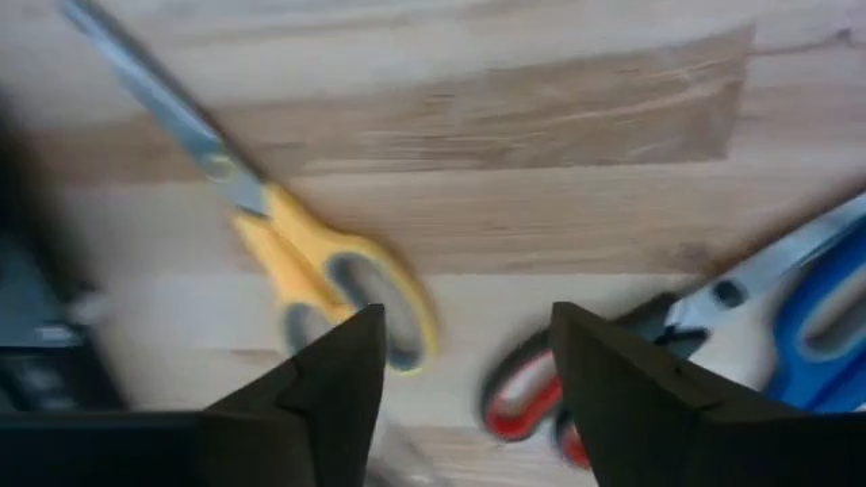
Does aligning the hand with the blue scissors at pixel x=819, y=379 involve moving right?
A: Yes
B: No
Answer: A: Yes
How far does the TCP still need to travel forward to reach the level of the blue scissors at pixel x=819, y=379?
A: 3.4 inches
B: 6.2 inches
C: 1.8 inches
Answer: C: 1.8 inches
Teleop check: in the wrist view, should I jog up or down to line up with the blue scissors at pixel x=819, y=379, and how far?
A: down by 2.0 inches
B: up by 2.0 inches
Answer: A: down by 2.0 inches
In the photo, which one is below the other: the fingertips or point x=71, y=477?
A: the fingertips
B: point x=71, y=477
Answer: B: point x=71, y=477
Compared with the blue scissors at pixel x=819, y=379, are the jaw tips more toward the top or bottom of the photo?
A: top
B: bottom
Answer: A: top
